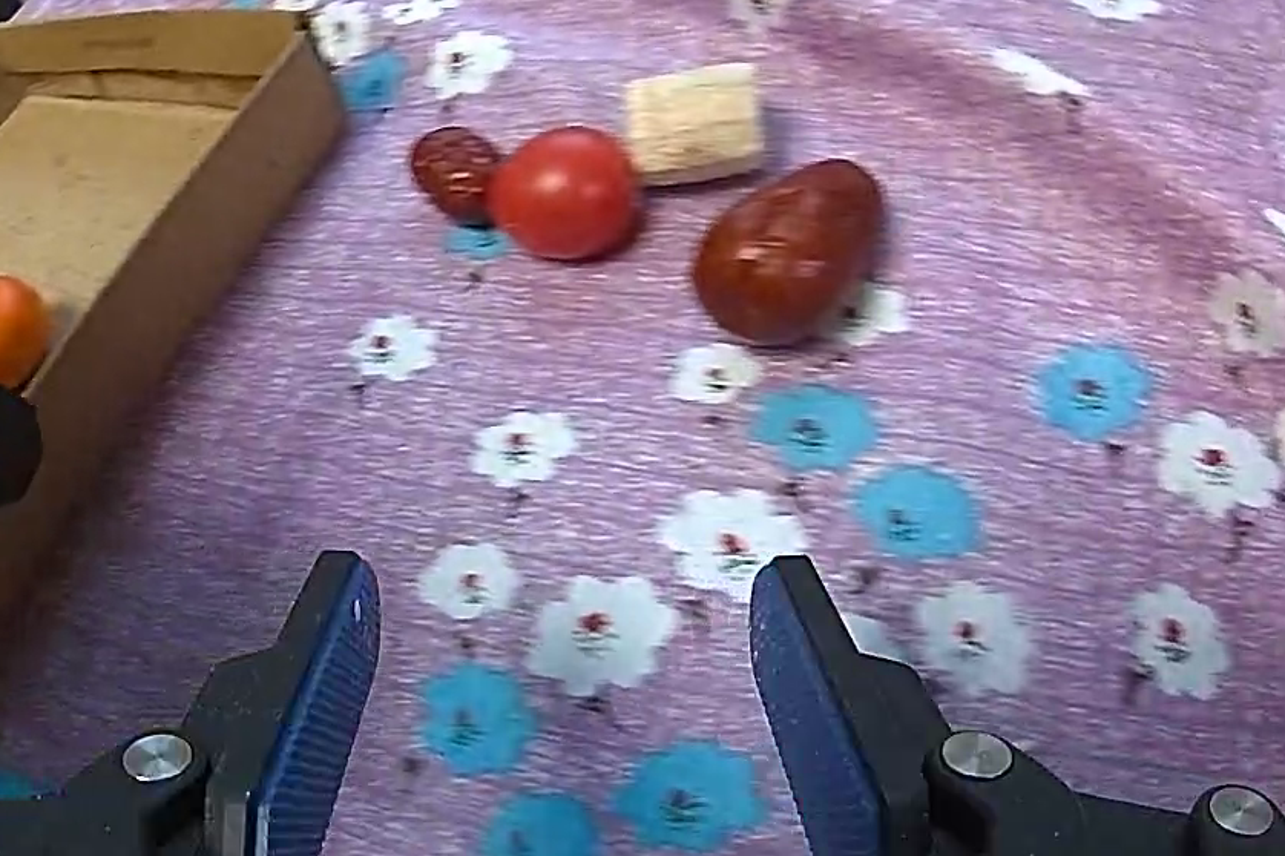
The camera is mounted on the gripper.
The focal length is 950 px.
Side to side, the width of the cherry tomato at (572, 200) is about 3.4 centimeters.
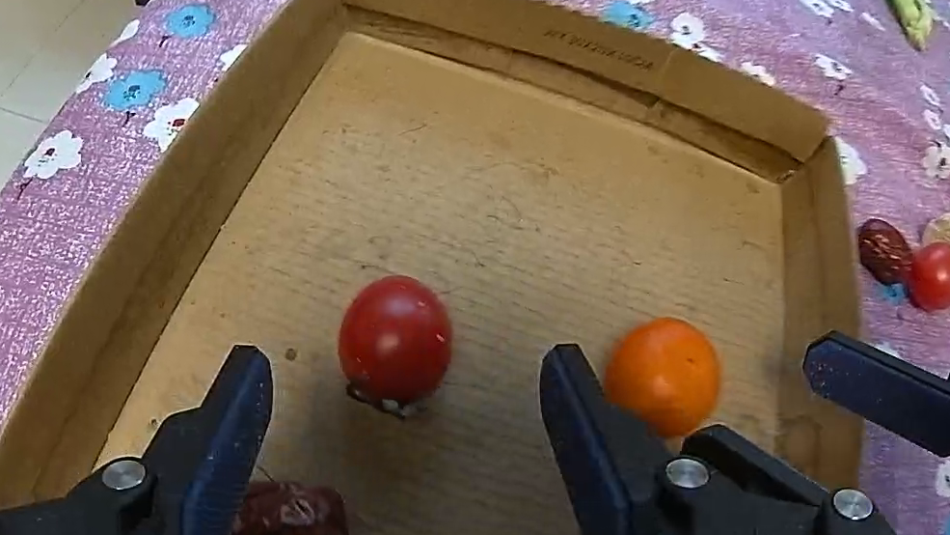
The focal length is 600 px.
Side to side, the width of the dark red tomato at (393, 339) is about 2.7 centimeters.
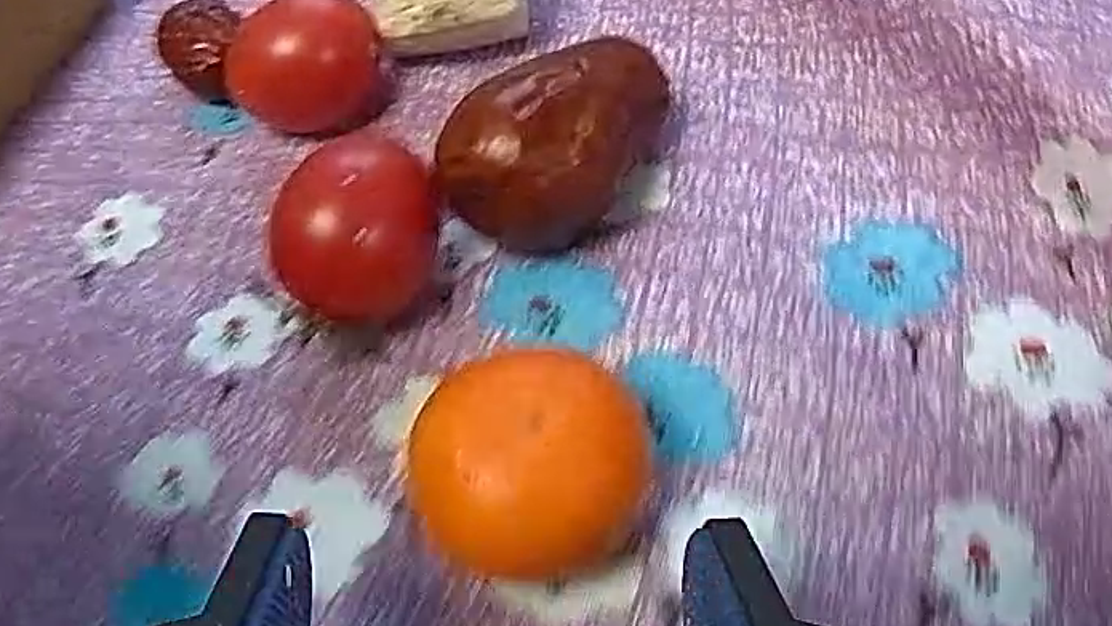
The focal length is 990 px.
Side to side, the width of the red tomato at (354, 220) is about 2.8 centimeters.
